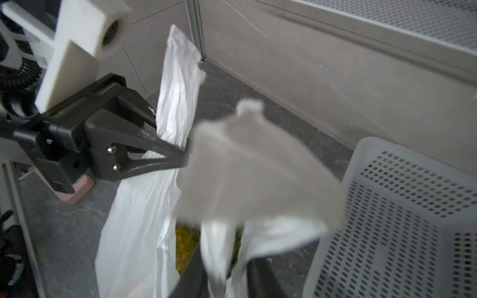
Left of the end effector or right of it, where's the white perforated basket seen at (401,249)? right
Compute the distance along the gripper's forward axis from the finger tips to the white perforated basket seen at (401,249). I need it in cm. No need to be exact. 16 cm
